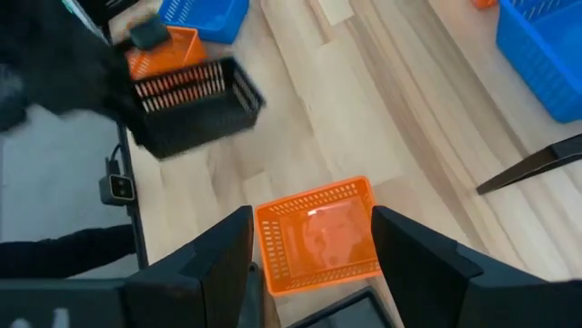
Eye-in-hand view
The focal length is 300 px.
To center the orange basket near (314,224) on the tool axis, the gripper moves 0.9 inches right and 6.6 inches down.
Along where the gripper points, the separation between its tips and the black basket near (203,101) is 10.5 inches.
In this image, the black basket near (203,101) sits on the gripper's left.
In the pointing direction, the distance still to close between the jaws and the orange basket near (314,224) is 10.5 inches.
